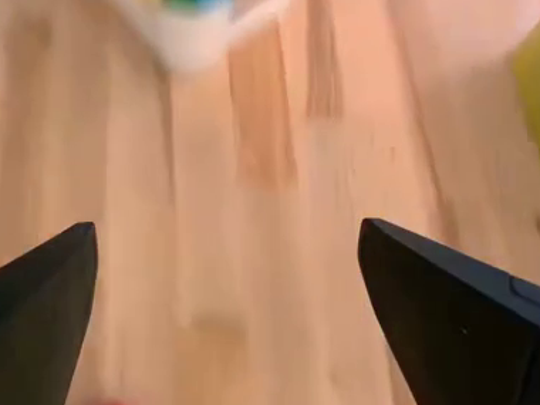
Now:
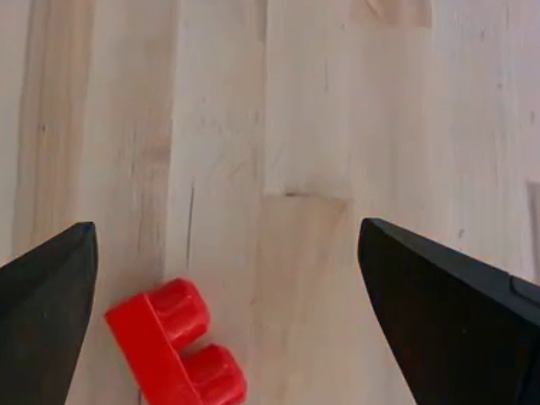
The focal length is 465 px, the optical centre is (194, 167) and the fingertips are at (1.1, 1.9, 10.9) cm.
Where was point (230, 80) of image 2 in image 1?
[149, 238]
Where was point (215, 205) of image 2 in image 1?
[140, 340]
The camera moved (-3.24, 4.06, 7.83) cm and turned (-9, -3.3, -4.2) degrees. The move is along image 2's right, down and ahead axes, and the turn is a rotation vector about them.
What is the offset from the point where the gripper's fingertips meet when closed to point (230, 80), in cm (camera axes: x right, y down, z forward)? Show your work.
Match in image 1: (149, 238)
Lens distortion: small
With the camera's turn undone = (149, 238) rotated by (9, 3.3, 4.2) degrees = (174, 162)
Disparity in y = 162 - 80 = 82 px
Pixels from centre = 162 - 167 = -5 px
Depth = (focal length * move down - pixels from centre * move ahead) / disparity = (465 * 4.06 - (-5) * 7.83) / 82 = (1887.9 - (-39.15)) / 82 = 1927.05 / 82 = 23.5 cm
Right of the camera = (x - centre x) * depth / focal length = (230 - 194) * 23.5 / 465 = 1.8 cm
Down from the camera = (y - centre y) * depth / focal length = (80 - 167) * 23.5 / 465 = -4.4 cm
From the fingertips = (right, down, depth) - fingertips = (1.8, -4.4, 23.5) - (1.1, 1.9, 10.9) = (0.7, -6.3, 12.6) cm
Would the fingertips close on that exact spot? no
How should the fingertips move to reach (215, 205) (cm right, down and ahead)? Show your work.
Match in image 1: (140, 340)
Lens distortion: small
With the camera's turn undone = (140, 340) rotated by (9, 3.3, 4.2) degrees = (159, 257)
Disparity in x = 159 - 215 = -56 px
Pixels from centre = 159 - 194 = -35 px
Depth = (focal length * move right - pixels from centre * move ahead) / disparity = (465 * (-3.24) - (-35) * 7.83) / (-56) = (-1506.6 - (-274.05)) / (-56) = -1232.55 / (-56) = 22.0 cm
Right of the camera = (x - centre x) * depth / focal length = (215 - 194) * 22.0 / 465 = 1.0 cm
Down from the camera = (y - centre y) * depth / focal length = (205 - 167) * 22.0 / 465 = 1.8 cm
From the fingertips = (right, down, depth) - fingertips = (1.0, 1.8, 22.0) - (1.1, 1.9, 10.9) = (-0.1, -0.1, 11.1) cm
Would the fingertips close on that exact spot? no
